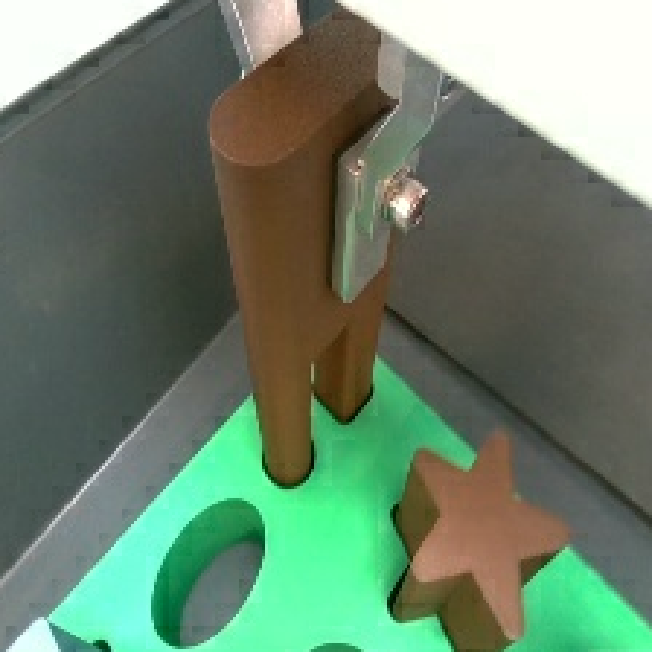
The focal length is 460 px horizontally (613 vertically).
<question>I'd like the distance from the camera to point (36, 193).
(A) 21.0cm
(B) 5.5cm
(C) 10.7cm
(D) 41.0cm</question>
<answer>(A)</answer>
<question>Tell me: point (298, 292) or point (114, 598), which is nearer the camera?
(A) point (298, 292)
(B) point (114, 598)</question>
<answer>(A)</answer>
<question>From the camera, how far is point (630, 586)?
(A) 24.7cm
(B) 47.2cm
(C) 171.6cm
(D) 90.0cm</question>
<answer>(A)</answer>
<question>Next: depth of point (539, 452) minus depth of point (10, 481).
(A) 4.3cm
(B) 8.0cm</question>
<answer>(A)</answer>
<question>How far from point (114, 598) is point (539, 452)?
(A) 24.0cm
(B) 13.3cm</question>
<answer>(A)</answer>
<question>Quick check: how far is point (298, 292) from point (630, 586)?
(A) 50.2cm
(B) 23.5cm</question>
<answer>(B)</answer>
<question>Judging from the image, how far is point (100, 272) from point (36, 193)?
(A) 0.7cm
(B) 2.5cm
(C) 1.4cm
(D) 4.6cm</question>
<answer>(D)</answer>
